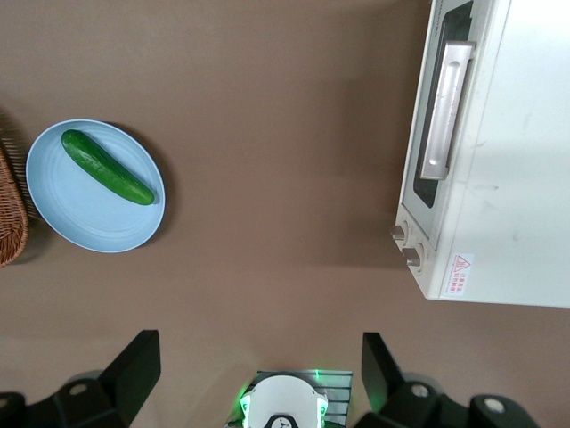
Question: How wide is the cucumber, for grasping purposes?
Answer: 4 centimeters

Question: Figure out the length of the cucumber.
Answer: 16 centimeters

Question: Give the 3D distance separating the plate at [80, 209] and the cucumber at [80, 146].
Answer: 12 centimeters

